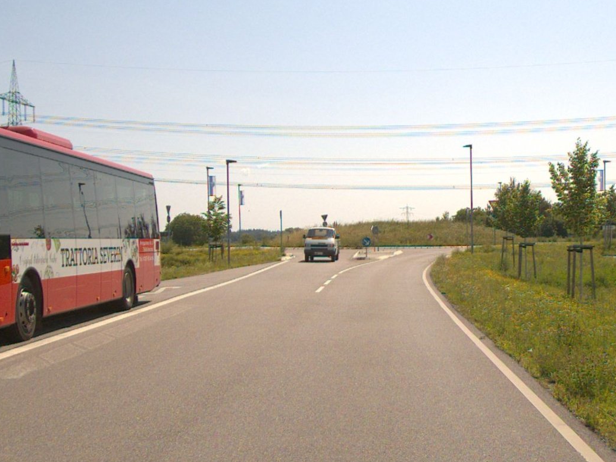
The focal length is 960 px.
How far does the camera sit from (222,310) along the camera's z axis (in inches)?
766

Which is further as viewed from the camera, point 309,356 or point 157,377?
point 309,356

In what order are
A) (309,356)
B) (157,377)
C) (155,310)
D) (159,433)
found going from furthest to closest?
(155,310), (309,356), (157,377), (159,433)

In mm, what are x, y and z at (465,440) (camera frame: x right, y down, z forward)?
(1169, 1482, 7063)

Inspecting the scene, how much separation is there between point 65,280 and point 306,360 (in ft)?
19.5

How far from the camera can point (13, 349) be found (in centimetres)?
1338

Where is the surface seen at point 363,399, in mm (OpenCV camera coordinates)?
(522, 1489, 8916)

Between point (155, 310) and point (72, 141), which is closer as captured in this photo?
point (72, 141)

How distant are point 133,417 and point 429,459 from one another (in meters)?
2.75

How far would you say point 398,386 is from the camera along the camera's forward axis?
31.8 feet

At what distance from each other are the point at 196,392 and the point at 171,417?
4.47ft

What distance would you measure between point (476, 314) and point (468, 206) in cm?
4959

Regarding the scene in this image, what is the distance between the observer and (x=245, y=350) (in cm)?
1268

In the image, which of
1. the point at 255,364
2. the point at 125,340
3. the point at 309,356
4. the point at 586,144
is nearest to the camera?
the point at 255,364

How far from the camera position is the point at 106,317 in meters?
18.5

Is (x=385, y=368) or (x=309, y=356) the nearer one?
(x=385, y=368)

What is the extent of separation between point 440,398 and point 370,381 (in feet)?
4.05

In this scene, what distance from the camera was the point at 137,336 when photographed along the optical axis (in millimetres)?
14877

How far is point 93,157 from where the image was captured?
1854cm

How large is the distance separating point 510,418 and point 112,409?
341cm

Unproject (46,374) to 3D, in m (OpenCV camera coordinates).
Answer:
(-2.87, 1.51, 10.90)

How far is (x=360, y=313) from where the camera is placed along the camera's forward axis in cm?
1892

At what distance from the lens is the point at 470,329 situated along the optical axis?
15.7 meters
